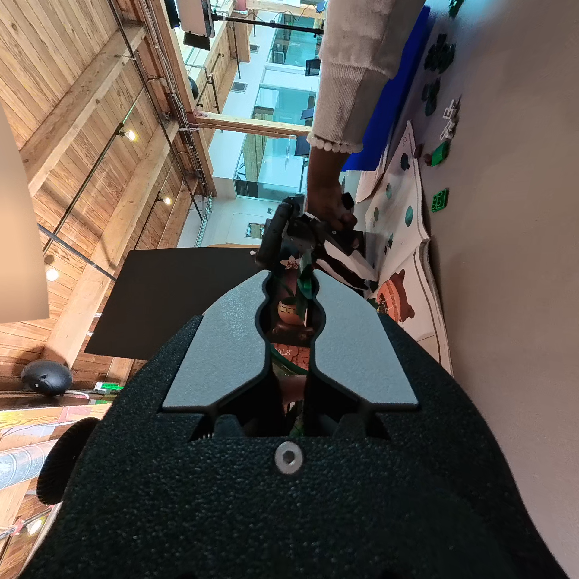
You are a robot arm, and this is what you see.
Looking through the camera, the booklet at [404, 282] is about 25 centimetres away.
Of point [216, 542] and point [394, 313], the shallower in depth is point [216, 542].
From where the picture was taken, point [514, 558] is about 4 centimetres away.
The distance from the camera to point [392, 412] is 6 centimetres.
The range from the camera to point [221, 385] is 7 centimetres.
